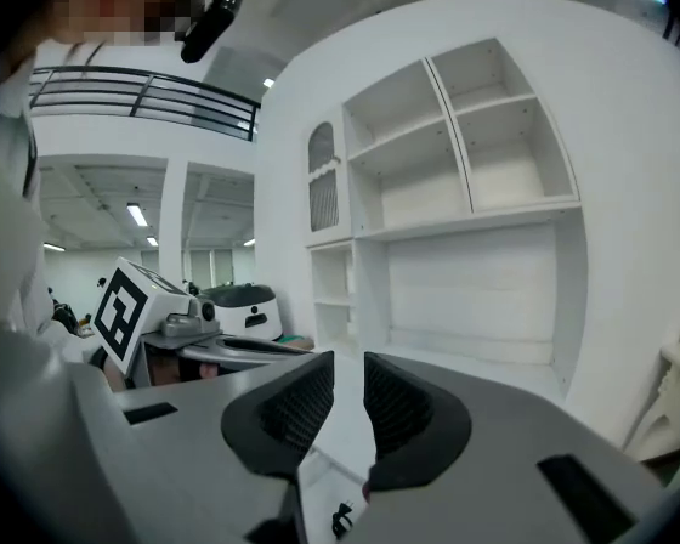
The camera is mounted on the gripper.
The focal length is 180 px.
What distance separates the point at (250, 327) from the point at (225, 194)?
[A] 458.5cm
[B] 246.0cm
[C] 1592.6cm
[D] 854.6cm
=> B
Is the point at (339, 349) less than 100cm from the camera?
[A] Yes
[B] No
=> A
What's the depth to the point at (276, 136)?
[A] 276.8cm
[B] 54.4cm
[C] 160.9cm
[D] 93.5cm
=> C
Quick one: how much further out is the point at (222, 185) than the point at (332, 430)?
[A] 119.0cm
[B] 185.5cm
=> B
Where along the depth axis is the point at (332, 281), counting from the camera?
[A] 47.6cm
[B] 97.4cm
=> B
